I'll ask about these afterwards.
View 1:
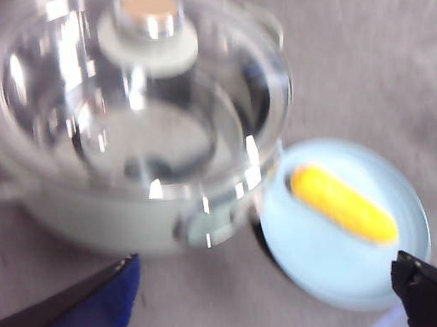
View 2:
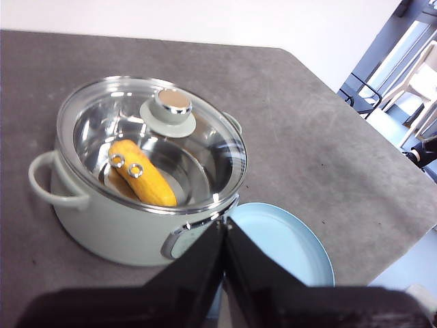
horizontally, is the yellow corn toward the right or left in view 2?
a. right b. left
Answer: b
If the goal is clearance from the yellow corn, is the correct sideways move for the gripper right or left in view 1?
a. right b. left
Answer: b
